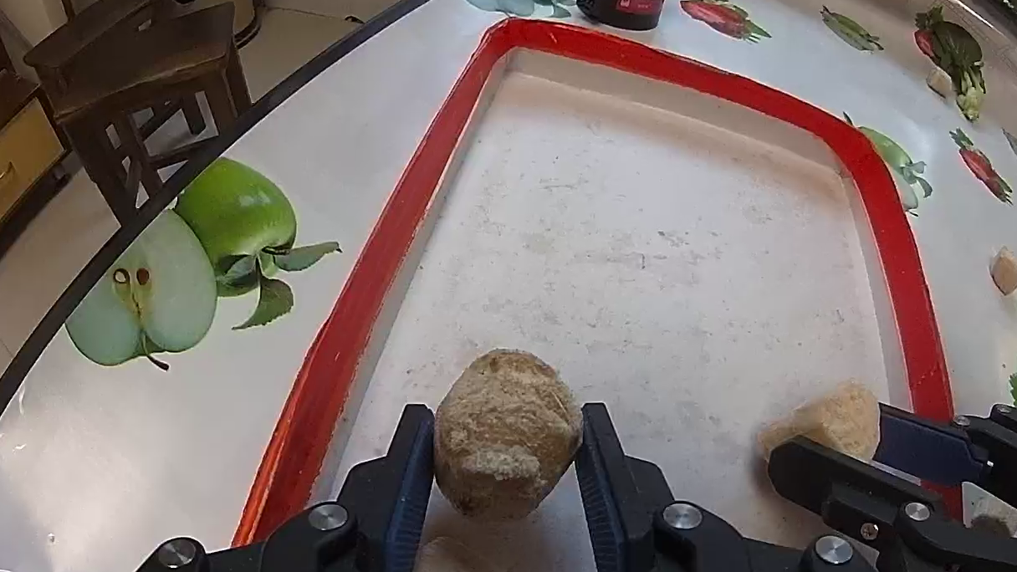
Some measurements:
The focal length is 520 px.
Input: If the rounded tan fruit chunk at 508,422 stays put and the wooden stool at 159,67 is nudged so they touch, which way is the wooden stool at 159,67 nudged, right or left, as the camera sees it?
Output: Right
Input: Suppose a lens blur is added that grows stronger with distance from the camera. Which of the rounded tan fruit chunk at 508,422 or the wooden stool at 159,67 would be less blurred?
Output: The rounded tan fruit chunk
Input: To increase the gap between the rounded tan fruit chunk at 508,422 and the wooden stool at 159,67 by moving only the rounded tan fruit chunk at 508,422, do I sweep it left or right in the image?
Output: Right
Input: Suppose a leash fixed at the camera lets a toy go as far as the rounded tan fruit chunk at 508,422 at most. Could the toy get to the wooden stool at 159,67?
Output: No
